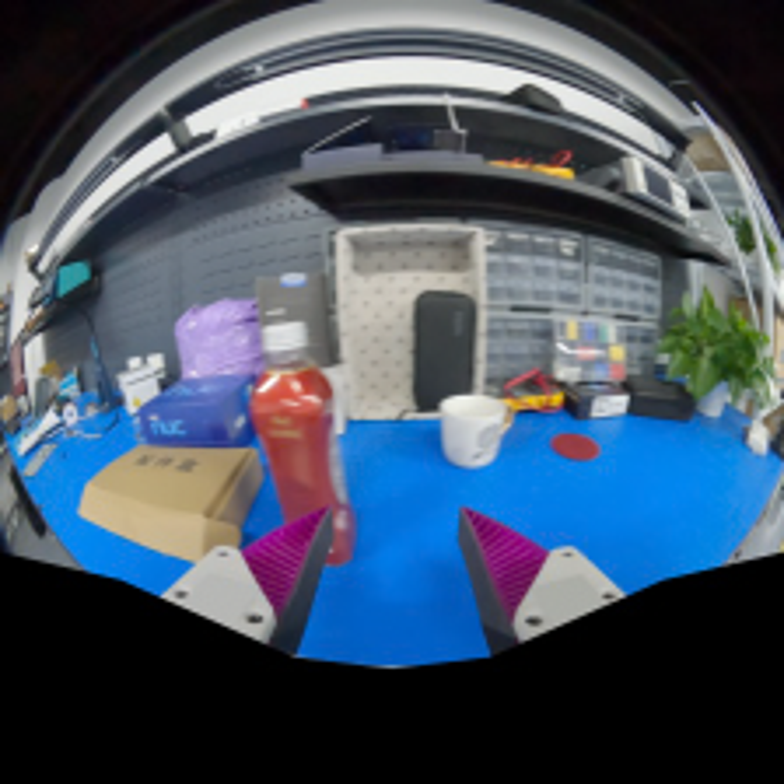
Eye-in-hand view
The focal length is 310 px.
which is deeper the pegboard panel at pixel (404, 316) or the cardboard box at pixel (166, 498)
The pegboard panel

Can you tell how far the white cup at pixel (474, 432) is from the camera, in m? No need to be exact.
Roughly 0.38 meters

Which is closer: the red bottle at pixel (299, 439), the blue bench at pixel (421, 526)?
The red bottle

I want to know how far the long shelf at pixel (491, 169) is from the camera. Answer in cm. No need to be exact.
Roughly 41 centimeters

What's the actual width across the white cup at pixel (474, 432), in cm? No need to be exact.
Roughly 8 centimeters

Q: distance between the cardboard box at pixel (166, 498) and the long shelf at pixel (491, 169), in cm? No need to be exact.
Roughly 68 centimeters

